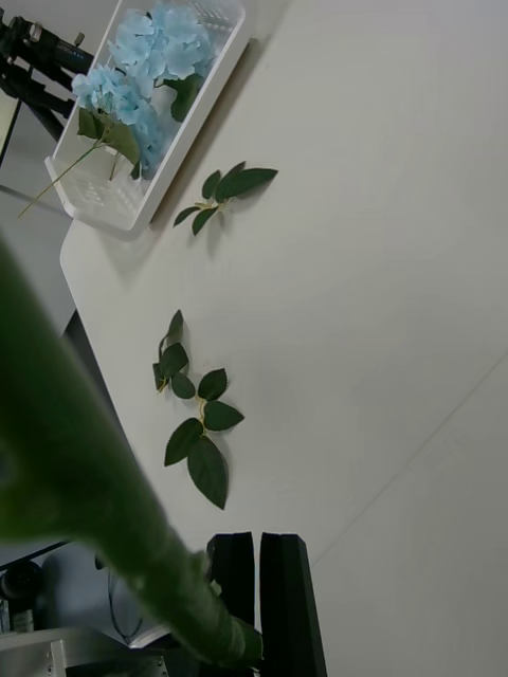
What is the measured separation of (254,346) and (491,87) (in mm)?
293

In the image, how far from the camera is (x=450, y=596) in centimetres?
25.9

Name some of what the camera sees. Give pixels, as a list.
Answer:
- blurred stem (95,487)

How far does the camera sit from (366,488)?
313 millimetres

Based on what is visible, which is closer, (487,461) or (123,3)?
(487,461)

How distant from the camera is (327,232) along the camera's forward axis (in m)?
0.396

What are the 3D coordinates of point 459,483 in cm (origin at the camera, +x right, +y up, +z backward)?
(13.8, -9.4, -26.9)

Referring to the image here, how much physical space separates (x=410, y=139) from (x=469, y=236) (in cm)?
11.3

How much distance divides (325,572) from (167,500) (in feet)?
0.727

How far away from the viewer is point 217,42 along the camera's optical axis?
604 millimetres

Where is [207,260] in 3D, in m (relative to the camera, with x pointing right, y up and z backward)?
(-0.051, 0.100, -0.527)

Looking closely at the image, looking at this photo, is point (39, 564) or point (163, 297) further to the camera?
point (39, 564)

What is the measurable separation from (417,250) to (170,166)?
40.0 centimetres

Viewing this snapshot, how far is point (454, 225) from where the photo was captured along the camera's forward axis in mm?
309

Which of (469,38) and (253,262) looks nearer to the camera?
(469,38)

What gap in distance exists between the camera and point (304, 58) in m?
0.479

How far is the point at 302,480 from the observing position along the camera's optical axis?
35.6cm

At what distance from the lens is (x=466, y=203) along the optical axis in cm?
30.6
